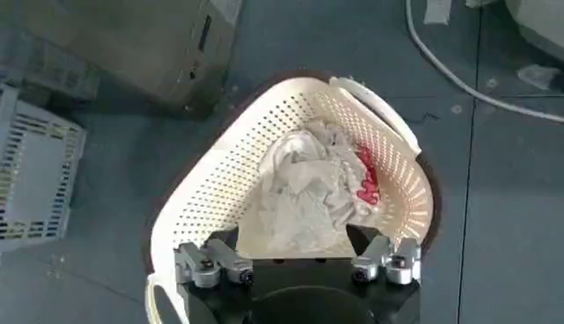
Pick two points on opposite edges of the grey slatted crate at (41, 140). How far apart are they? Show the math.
Real span ≈ 36.5 cm
Edge pixels: (42, 109), (42, 242)
Span in the image = 242 - 109 = 133 px
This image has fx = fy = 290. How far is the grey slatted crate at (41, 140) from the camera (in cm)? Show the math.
Depth = focal length × real span / span in the image = 290 × 36.5 / 133 = 79.6 cm
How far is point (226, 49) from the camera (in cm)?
66.7
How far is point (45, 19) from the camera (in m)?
0.377
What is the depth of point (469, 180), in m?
0.438
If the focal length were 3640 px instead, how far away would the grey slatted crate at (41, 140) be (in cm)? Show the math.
Depth = focal length × real span / span in the image = 3640 × 36.5 / 133 = 998.9 cm
